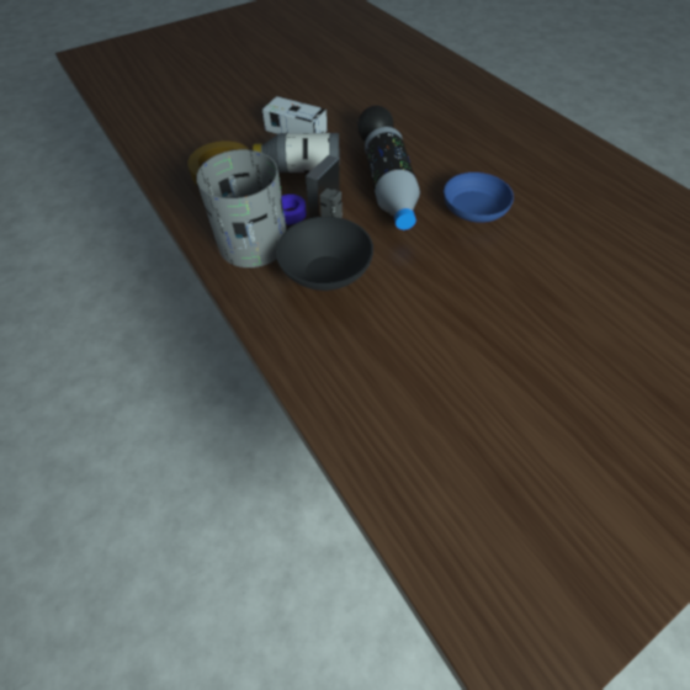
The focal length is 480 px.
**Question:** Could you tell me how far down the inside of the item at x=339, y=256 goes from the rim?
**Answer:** ~0.044 m

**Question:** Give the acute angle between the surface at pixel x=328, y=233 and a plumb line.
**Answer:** ~38 deg

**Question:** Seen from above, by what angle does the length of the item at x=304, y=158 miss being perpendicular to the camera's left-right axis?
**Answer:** ~88 deg

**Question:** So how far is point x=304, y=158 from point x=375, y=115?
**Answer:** ~0.155 m

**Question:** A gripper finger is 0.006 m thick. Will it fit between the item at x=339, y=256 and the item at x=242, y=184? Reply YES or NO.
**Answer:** YES

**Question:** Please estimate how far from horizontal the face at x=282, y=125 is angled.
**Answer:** ~90 deg

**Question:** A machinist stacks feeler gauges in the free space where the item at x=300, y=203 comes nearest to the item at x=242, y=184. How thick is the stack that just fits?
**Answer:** ~0.007 m

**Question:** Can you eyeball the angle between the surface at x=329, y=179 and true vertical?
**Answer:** ~1 deg

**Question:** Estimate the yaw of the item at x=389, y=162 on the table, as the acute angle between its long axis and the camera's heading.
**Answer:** ~6 deg

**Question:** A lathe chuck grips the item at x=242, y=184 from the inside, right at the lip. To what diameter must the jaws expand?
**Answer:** ~0.106 m

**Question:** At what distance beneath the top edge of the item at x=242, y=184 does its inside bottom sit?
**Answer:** ~0.123 m

